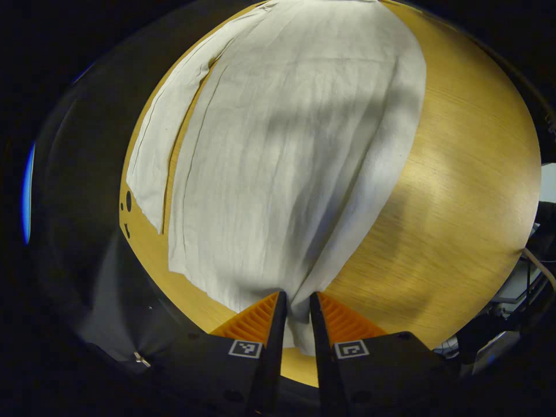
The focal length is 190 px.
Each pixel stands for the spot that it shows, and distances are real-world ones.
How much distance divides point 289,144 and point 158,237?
0.271 metres

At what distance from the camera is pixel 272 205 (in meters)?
0.144

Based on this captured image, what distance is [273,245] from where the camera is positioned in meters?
0.145

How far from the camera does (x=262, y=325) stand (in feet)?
0.275

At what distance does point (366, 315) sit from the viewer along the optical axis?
113mm

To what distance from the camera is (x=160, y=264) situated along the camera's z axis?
0.271 metres

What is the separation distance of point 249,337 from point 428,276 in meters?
0.126

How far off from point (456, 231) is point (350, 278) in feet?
0.292

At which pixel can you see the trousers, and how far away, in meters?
[161,145], 0.247 meters

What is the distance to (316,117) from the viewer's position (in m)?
0.123

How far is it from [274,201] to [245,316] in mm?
96

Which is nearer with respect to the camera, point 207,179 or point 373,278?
point 373,278

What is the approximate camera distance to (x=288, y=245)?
13.9 cm

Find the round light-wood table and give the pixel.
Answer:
(468, 191)

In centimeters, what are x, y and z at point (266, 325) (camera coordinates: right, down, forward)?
(-0.9, 7.4, 8.5)

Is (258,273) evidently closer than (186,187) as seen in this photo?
Yes

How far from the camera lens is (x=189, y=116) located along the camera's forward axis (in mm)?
208

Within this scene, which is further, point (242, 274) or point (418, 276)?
point (242, 274)

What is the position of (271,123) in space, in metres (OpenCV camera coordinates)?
(-0.007, -0.081, 0.142)
